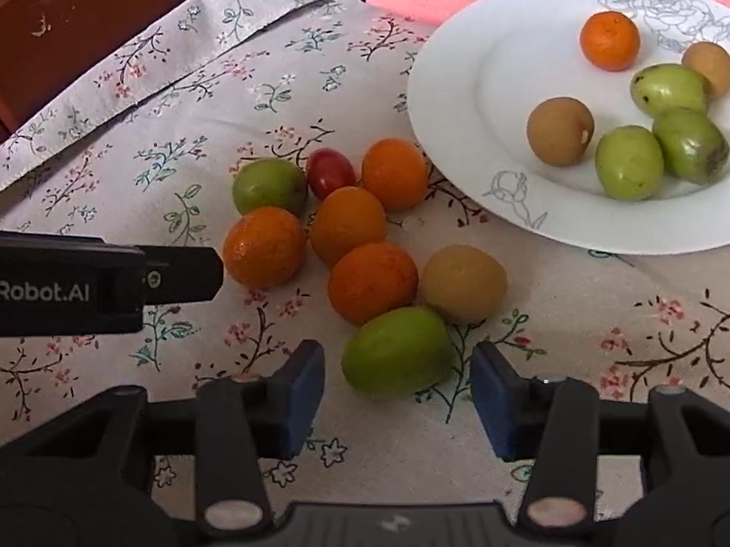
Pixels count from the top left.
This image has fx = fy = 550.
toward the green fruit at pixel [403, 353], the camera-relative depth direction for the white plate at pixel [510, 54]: closer
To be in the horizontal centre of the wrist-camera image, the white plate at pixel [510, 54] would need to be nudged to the left.
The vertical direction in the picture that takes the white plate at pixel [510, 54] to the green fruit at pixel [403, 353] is down.
